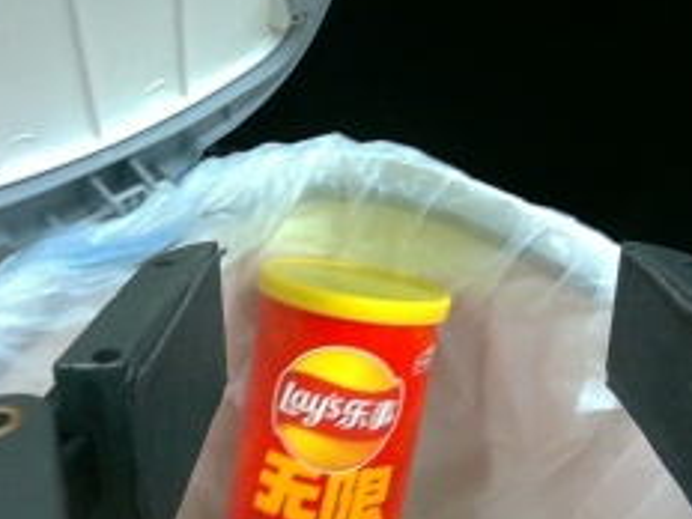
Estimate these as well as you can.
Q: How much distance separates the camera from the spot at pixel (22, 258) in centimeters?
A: 20.4 centimeters
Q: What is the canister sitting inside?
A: The canister is inside a bin lined with a thin, translucent plastic bag.
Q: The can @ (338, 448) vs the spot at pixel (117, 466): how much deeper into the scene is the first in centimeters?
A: 14.4 centimeters
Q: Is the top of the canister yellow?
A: Yes, the canister has a yellow top.
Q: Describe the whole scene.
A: A red Lay's canister with a yellow lid is in a bin lined with a translucent plastic bag. Dark gripper jaws are on either side of the view, and a white lid with a grey rim is raised at the upper left. The background at the upper right is black.
